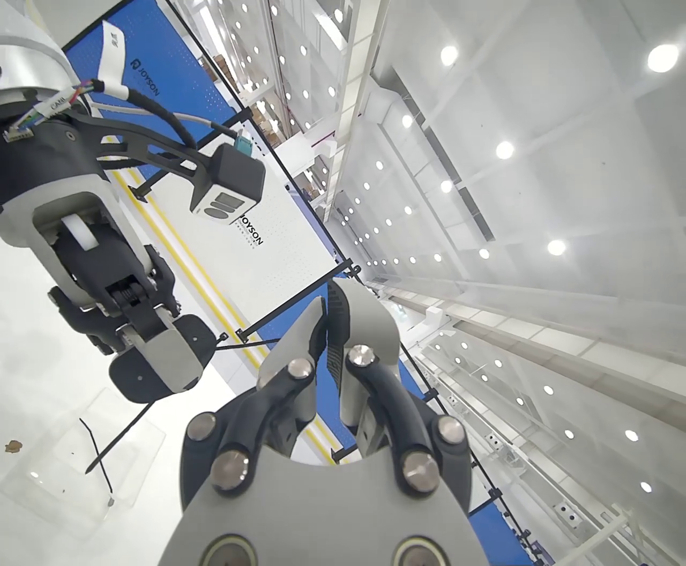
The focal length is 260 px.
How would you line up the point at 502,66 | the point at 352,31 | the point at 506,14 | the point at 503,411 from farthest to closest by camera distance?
the point at 503,411 > the point at 352,31 > the point at 502,66 > the point at 506,14

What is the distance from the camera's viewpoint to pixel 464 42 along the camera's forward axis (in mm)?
2377

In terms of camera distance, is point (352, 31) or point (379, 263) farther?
point (379, 263)

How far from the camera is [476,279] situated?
4.136 m

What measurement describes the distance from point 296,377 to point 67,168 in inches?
5.70

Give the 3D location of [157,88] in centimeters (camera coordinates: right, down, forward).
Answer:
(-96.5, -96.4, 134.4)

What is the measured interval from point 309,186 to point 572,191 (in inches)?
163.68

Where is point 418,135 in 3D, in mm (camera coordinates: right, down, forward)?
(1060, -1769, 3460)

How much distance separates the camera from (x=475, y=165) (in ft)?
9.986

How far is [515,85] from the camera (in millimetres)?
2249

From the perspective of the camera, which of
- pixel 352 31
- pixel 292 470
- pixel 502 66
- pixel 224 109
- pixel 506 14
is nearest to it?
pixel 292 470

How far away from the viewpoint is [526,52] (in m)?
2.033

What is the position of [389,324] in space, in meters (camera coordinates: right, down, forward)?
(0.018, 0.020, 0.094)

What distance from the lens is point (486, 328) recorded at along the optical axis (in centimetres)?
389.7

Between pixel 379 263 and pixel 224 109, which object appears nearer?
pixel 224 109

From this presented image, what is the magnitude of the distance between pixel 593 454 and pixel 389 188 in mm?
4986

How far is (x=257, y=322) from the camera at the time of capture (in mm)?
1401

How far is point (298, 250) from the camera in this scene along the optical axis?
4.885 ft

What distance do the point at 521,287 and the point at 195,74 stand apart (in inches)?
158.06

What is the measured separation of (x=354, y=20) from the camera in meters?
2.564

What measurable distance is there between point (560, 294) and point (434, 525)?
3.835 m

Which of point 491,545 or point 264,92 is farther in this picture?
point 264,92

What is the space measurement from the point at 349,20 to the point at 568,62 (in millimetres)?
2409
